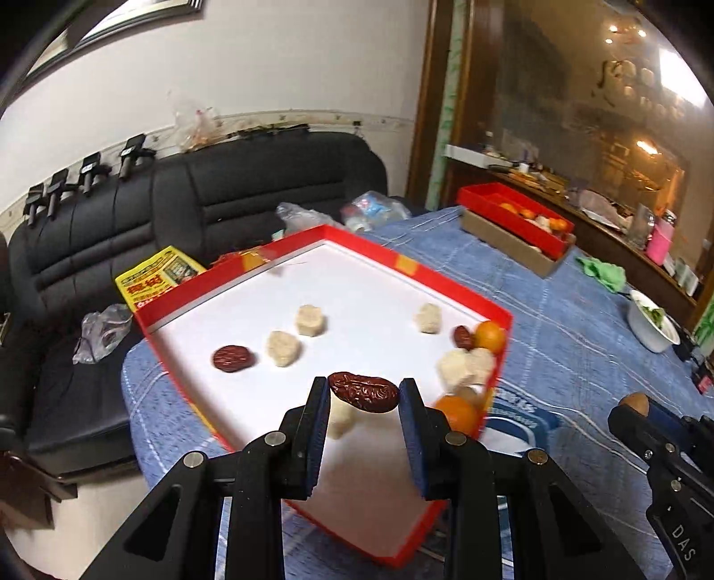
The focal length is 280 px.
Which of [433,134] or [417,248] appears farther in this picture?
[433,134]

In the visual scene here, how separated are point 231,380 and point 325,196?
1081 millimetres

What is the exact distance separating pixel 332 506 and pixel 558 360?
0.278m

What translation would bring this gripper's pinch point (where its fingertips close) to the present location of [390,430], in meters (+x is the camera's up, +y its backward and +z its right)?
(-0.043, -0.046, 0.022)

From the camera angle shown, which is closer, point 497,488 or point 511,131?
point 497,488

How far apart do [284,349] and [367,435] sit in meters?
0.087

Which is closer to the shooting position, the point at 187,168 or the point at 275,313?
the point at 275,313

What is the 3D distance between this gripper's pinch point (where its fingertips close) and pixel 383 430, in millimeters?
65

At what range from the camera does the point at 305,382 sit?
196 millimetres

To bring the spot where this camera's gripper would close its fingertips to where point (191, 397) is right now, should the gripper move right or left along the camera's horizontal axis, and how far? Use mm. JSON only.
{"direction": "left", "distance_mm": 120}

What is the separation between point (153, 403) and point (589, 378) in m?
0.433

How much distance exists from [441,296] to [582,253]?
0.561 meters

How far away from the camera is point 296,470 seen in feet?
0.224

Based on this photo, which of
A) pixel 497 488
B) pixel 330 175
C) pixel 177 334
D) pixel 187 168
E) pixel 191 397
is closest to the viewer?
pixel 497 488

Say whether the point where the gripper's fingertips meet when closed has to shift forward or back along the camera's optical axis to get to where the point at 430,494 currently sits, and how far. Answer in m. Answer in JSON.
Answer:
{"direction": "back", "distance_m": 0.066}

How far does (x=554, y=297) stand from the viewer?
1.150 feet

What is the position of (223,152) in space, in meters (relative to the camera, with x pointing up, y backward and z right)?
(0.637, -0.831, -0.525)

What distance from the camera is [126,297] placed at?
1.778 feet

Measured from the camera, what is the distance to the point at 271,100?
3.018 ft

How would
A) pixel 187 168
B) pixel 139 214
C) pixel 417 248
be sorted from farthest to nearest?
pixel 187 168, pixel 139 214, pixel 417 248

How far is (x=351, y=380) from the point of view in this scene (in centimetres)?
11.9

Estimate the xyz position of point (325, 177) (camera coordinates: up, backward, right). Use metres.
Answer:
(0.605, -1.079, -0.145)

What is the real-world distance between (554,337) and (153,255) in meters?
1.117

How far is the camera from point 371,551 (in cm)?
11.4

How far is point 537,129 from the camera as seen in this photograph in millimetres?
791

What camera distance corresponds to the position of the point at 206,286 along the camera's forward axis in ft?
0.772

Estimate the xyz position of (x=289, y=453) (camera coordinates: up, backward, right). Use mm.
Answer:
(-42, -75, -21)
